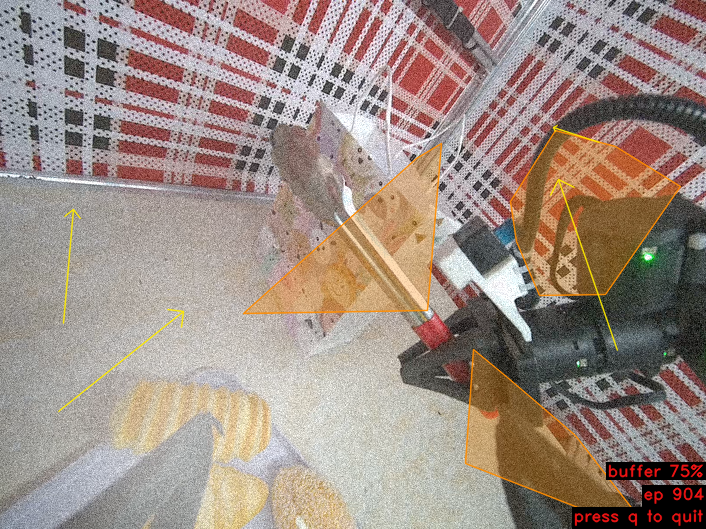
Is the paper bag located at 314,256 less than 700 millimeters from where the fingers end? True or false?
true
